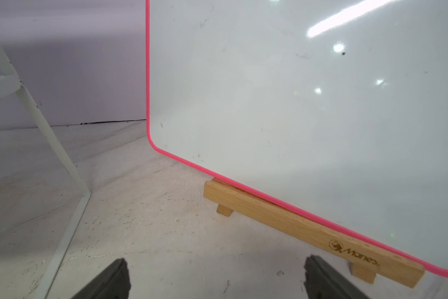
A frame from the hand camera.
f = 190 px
relative position of the pink-rimmed whiteboard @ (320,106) wrt fingertips in gripper coords
Report lengths in inches. Round it.
To get to the pink-rimmed whiteboard: 3 inches to the right, 2 inches up and 4 inches forward.
Does the wooden stand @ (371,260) lie on the left-hand or right-hand side of the gripper?
Hmm, right.
What distance is the wooden stand from the camera at (inches)? Round it.
Close to 6 inches.
